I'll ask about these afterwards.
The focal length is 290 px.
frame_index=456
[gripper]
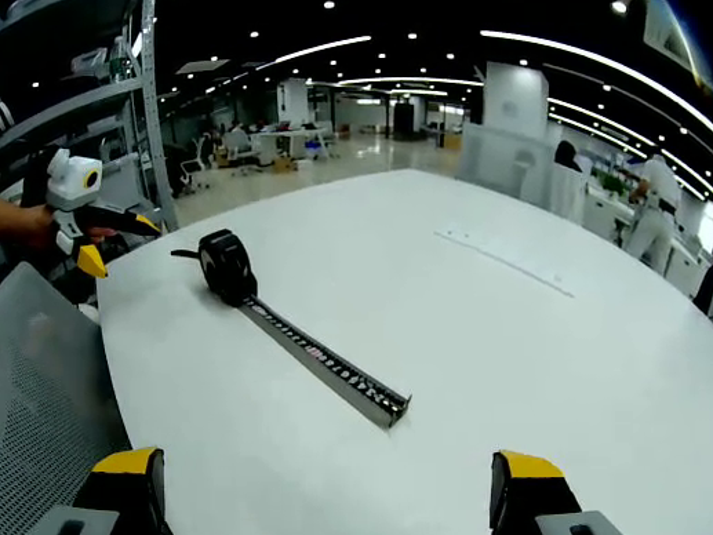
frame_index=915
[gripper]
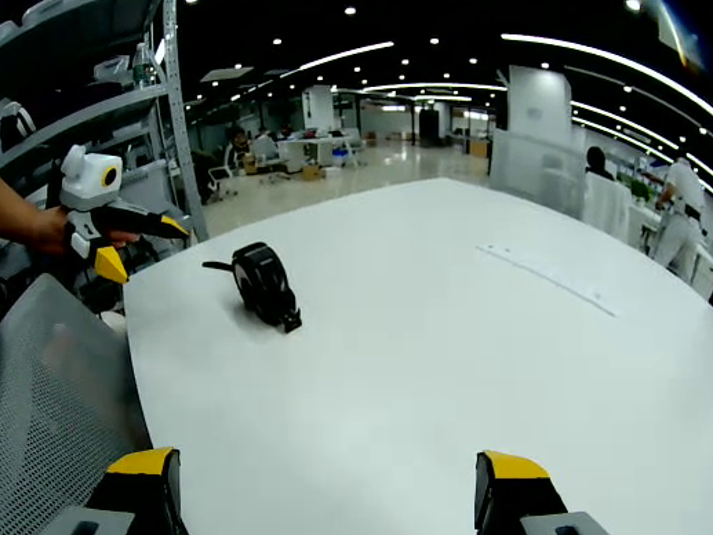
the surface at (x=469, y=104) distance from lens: 528.3 centimetres.
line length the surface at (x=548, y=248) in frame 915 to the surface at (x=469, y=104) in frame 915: 631.4 centimetres.
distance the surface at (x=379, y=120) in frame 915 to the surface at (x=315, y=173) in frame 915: 234.4 centimetres.
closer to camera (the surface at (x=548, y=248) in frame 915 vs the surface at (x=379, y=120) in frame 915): The surface at (x=548, y=248) in frame 915.
